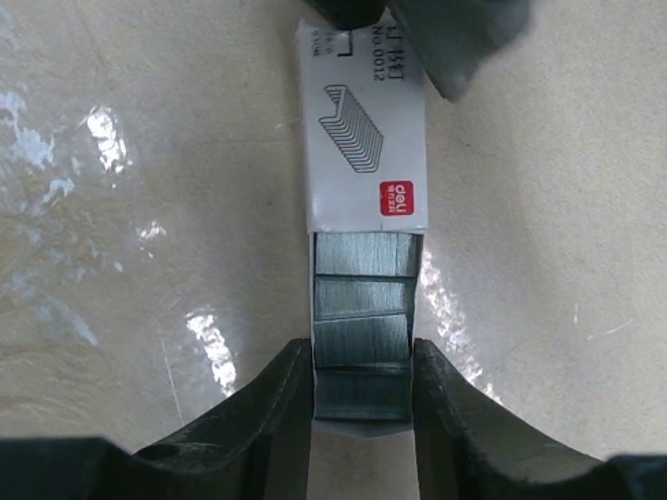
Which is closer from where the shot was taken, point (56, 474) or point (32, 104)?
point (56, 474)

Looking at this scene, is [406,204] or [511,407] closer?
[406,204]

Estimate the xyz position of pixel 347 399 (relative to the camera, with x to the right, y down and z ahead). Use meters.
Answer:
(0.003, 0.038, 0.134)

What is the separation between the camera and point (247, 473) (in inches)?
2.53

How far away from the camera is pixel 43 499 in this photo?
3.3 cm

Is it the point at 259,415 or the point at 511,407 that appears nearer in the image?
the point at 259,415

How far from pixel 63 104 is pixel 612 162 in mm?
154

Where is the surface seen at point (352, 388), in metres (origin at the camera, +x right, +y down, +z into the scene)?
(0.005, 0.035, 0.134)

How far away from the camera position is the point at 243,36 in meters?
0.151

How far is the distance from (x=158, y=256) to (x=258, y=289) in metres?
0.028

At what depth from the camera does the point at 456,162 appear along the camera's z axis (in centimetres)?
15.4

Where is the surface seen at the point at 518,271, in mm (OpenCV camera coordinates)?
(54, 6, 154)

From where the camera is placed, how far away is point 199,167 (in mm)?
150

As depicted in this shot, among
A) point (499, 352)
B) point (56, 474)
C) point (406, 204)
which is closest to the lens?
point (56, 474)

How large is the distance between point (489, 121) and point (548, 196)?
2.8 centimetres

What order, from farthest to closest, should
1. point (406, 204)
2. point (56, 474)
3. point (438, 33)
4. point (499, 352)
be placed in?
point (499, 352) → point (406, 204) → point (438, 33) → point (56, 474)

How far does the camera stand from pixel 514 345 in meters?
0.154

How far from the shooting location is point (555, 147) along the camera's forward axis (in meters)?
0.155

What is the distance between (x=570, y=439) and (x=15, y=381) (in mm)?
160

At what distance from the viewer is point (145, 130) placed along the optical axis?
0.491 ft

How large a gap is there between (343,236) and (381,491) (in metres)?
0.077

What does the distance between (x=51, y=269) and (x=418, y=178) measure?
0.100 meters

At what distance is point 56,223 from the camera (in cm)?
14.9
